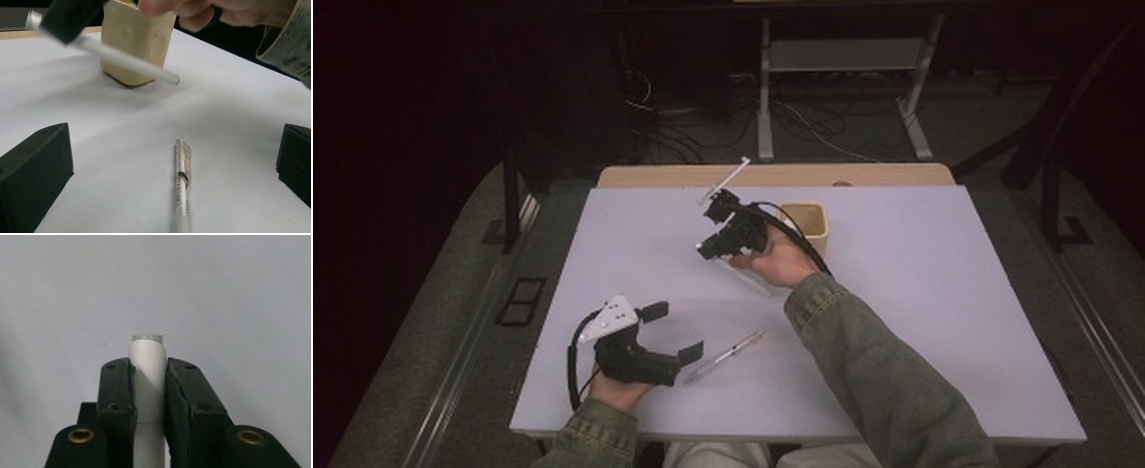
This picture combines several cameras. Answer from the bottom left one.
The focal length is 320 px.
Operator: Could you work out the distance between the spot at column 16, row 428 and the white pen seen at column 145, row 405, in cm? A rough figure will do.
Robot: 14
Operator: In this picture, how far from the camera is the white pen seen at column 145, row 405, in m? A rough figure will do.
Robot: 0.09
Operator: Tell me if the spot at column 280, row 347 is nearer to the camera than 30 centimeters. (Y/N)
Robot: Y.
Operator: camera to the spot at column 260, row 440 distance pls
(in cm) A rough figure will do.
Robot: 7
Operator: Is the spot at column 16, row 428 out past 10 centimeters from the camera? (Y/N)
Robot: Y.
